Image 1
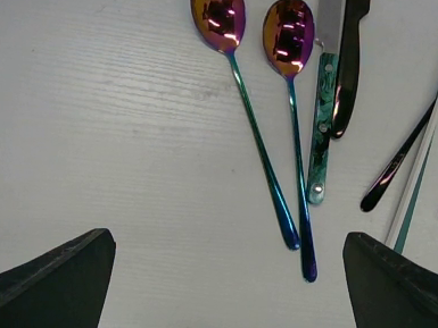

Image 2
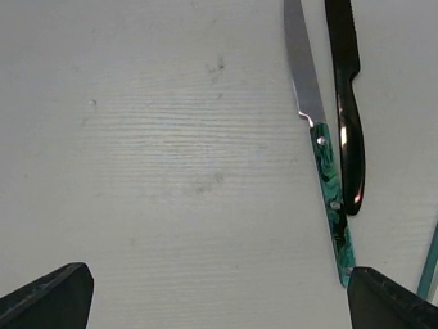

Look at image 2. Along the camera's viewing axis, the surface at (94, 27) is 384mm out.
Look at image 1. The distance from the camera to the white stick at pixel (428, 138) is 332mm.
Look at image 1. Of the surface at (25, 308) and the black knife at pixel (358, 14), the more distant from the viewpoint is the black knife at pixel (358, 14).
